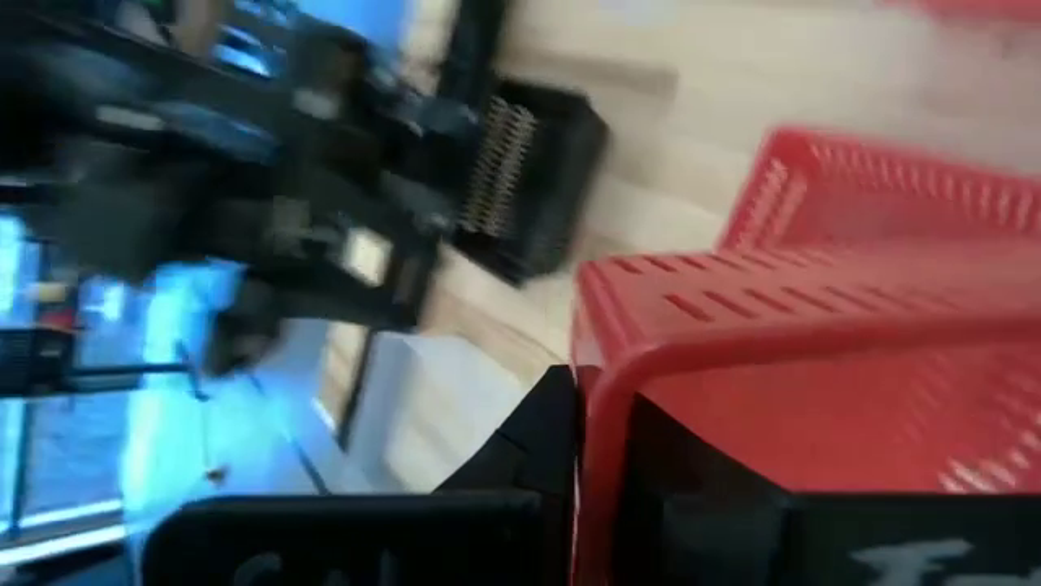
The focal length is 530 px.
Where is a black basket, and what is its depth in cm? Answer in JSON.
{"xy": [544, 140], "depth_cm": 47.3}
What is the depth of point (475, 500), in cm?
3.6
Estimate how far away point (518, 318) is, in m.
0.49
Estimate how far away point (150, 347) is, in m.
4.12
